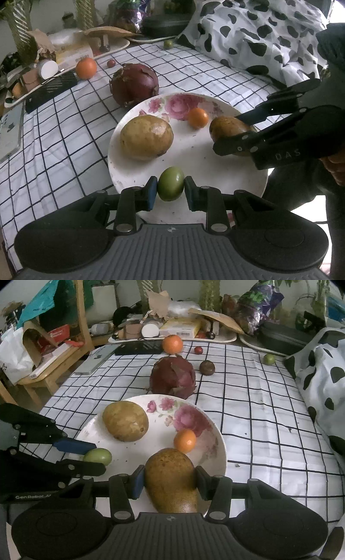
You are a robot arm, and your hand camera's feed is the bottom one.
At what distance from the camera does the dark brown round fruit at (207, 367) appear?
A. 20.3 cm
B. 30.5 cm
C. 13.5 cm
B
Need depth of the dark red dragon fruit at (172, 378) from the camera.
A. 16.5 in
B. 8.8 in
B
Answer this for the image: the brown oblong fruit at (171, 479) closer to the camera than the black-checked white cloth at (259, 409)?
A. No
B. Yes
B
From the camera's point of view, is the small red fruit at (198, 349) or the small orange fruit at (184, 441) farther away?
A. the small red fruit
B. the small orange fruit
A
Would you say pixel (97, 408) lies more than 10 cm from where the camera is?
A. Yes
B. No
A
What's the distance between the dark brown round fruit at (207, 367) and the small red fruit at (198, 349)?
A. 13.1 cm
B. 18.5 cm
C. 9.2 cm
C
